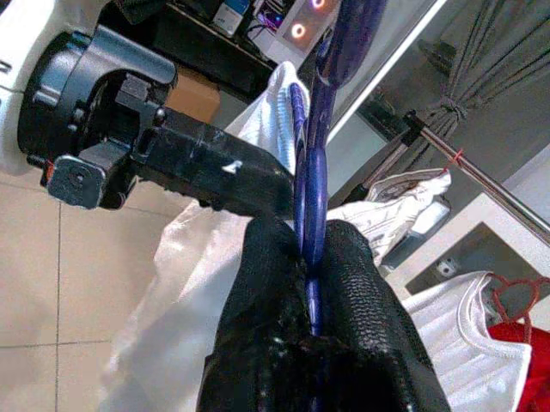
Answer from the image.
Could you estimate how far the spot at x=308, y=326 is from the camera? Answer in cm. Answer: 6.5 cm or so.
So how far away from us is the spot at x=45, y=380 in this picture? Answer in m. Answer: Depth: 0.806 m.
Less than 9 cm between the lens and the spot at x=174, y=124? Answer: No.
